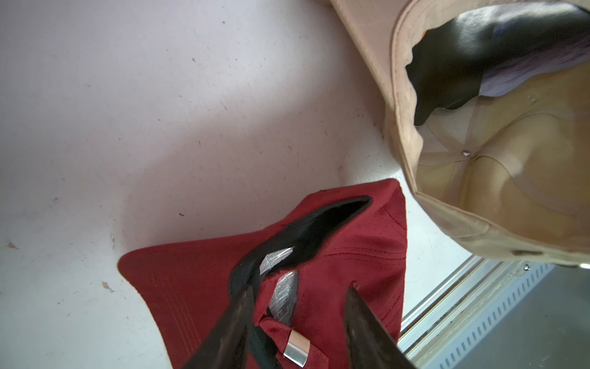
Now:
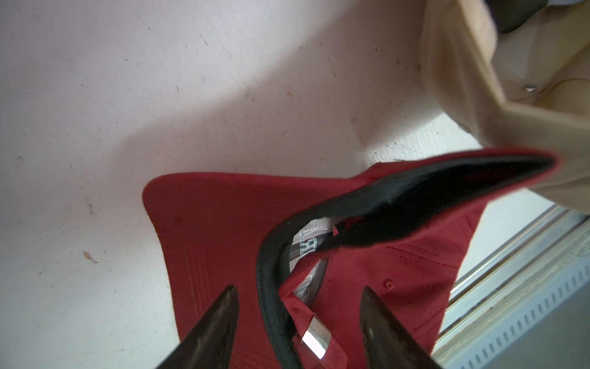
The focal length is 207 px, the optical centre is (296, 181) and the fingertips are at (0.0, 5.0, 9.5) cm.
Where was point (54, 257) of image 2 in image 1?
[75, 287]
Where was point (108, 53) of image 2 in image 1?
[145, 114]
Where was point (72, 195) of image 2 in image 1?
[98, 231]
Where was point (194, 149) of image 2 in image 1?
[209, 191]
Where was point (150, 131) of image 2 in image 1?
[173, 176]
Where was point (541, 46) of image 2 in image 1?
[475, 122]
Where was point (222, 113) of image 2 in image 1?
[235, 163]
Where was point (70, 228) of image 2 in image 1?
[93, 260]
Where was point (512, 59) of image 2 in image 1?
[456, 128]
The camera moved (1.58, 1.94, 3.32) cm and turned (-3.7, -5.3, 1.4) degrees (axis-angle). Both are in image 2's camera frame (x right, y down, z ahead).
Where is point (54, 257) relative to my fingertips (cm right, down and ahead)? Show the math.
In image 1: (75, 287)
Lens distortion: small
Corrected for the turn = (75, 287) rotated by (3.7, 5.3, -1.4) degrees = (120, 267)
Shift in x = 120 - 54 = 66 px
Pixels from centre = 120 - 296 = -176 px
Depth = (focal length * move right - pixels from centre * move ahead) / shift = (207 * 1.58 - (-176) * 3.32) / 66 = (327.06 - (-584.32)) / 66 = 911.38 / 66 = 13.8 cm
Right of the camera ≈ -16.2 cm
Down from the camera ≈ 4.8 cm
From the fingertips = (right, down, depth) - fingertips = (-16.2, 4.8, 13.8) - (0.0, 5.0, 9.5) = (-16.2, -0.2, 4.3) cm
Between the fingers? no
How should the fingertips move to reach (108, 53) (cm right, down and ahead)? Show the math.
In image 1: (145, 114)
Lens distortion: small
Corrected for the turn = (145, 114) rotated by (3.7, 5.3, -1.4) degrees = (168, 107)
Shift in x = 168 - 108 = 60 px
Pixels from centre = 168 - 296 = -128 px
Depth = (focal length * move right - pixels from centre * move ahead) / shift = (207 * 1.58 - (-128) * 3.32) / 60 = (327.06 - (-424.96)) / 60 = 752.02 / 60 = 12.5 cm
Right of the camera ≈ -11.4 cm
Down from the camera ≈ -7.3 cm
From the fingertips = (right, down, depth) - fingertips = (-11.4, -7.3, 12.5) - (0.0, 5.0, 9.5) = (-11.4, -12.3, 3.0) cm
Between the fingers? no
